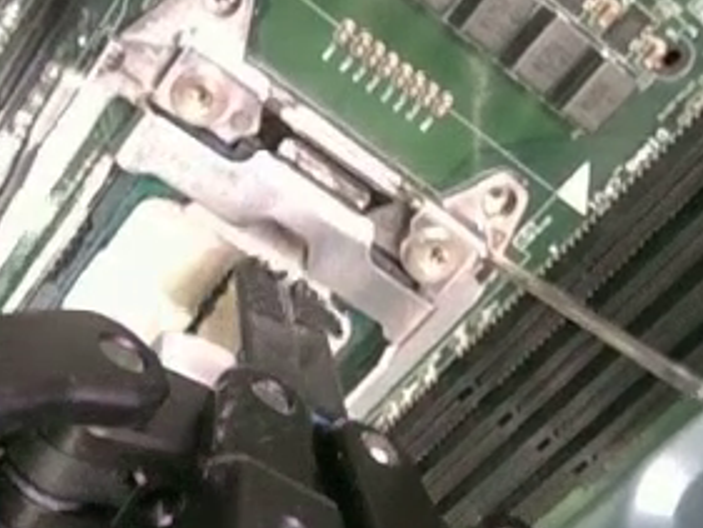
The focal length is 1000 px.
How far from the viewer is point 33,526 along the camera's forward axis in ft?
0.331

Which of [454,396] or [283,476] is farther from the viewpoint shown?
[454,396]

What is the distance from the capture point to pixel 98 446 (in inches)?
4.00

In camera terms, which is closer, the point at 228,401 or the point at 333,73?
the point at 228,401

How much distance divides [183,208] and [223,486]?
0.232 ft

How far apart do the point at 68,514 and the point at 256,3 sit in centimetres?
8.1

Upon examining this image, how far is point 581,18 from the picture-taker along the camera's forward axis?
158mm

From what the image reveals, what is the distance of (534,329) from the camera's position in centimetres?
18.1

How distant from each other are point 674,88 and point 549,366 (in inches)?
1.96

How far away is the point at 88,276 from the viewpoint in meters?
0.158

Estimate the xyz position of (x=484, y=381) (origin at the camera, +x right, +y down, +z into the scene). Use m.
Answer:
(0.024, 0.022, 0.185)

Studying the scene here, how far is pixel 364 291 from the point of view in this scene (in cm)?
16.6

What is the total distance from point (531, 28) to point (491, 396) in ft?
0.221

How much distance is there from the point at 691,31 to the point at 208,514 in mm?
111

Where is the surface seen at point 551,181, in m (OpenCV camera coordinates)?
(0.032, -0.013, 0.170)

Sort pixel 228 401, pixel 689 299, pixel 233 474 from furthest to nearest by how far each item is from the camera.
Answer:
pixel 689 299 → pixel 228 401 → pixel 233 474

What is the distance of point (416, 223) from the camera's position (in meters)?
0.164

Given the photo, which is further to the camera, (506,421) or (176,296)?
(506,421)

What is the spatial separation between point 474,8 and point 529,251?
45 millimetres

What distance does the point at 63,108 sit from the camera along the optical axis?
0.494ft

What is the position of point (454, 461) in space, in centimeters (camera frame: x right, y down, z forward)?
(1.9, 3.8, 19.3)

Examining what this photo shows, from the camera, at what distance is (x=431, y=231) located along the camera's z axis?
165 millimetres

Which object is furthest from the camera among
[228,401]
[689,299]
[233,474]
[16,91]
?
[689,299]
